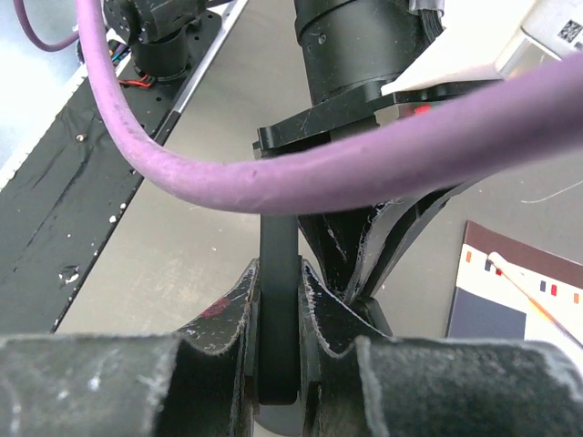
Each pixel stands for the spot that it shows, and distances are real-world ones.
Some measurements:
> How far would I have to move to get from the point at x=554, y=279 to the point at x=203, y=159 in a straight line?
It comes to 43.1 cm.
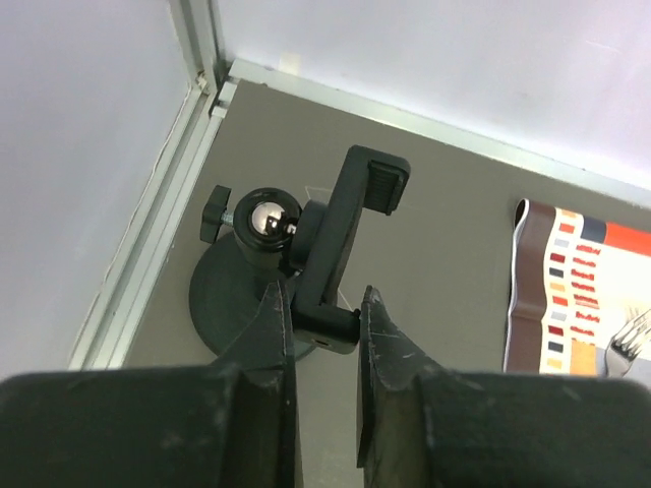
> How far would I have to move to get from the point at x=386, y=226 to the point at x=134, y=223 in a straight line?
It comes to 20.9 cm.
